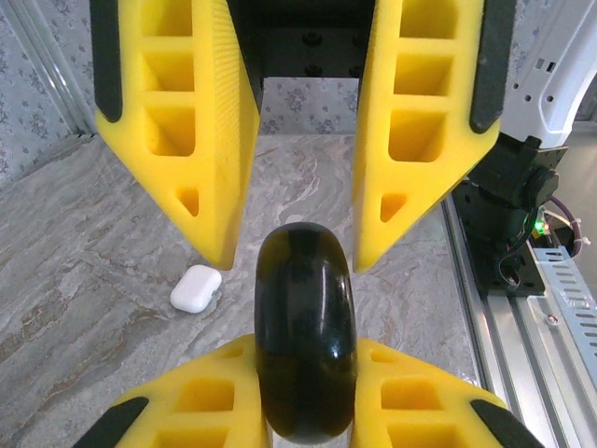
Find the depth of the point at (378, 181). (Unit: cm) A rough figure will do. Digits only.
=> 7
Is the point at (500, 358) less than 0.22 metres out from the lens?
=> no
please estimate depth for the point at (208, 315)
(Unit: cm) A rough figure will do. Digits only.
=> 41
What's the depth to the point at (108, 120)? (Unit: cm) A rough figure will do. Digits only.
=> 7
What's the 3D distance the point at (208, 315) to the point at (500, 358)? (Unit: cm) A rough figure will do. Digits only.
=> 30
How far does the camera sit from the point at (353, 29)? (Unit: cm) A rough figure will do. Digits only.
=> 11
